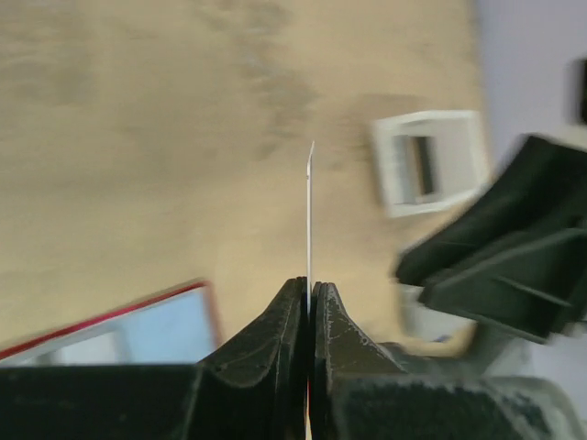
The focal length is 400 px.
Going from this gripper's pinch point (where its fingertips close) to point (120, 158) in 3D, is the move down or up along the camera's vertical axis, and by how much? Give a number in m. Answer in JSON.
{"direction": "up", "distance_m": 0.072}

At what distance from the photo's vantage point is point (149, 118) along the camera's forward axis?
32.3 centimetres

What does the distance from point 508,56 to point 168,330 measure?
817 millimetres

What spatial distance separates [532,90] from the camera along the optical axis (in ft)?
2.416

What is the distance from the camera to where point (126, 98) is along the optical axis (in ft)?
1.023

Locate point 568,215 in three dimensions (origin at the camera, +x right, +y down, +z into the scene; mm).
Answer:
(134, -2, 179)

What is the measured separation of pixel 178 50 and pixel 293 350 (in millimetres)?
324

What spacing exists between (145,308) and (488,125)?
751 millimetres

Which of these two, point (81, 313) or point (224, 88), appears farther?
point (224, 88)

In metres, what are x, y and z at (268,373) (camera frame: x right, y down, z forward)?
(-0.004, 0.025, 0.064)

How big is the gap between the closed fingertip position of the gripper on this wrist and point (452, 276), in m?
0.070

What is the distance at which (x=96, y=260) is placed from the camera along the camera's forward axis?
0.958 feet

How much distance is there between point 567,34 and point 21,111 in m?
0.843

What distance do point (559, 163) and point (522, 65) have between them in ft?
2.268

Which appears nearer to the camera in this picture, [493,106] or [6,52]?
[6,52]

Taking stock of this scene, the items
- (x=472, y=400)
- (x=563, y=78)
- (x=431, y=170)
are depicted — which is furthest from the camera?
(x=563, y=78)

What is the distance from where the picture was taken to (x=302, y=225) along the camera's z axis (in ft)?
1.380

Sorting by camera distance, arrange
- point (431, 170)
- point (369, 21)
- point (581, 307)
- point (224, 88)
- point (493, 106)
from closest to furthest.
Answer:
point (581, 307) → point (224, 88) → point (369, 21) → point (431, 170) → point (493, 106)

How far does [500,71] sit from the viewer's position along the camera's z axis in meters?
0.780

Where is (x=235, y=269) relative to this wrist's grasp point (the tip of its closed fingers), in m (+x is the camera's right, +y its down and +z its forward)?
(-0.059, 0.019, 0.216)

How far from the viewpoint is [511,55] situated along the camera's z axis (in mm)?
760

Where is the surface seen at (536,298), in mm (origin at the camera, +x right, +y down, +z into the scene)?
(125, 40, 190)

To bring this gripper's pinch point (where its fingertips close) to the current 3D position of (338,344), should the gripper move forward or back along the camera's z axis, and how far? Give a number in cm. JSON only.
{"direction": "back", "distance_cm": 6.5}

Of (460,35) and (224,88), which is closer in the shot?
(224,88)

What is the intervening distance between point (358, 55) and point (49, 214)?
394 millimetres

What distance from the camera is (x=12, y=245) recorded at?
0.859ft

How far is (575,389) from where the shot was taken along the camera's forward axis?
29.26 inches
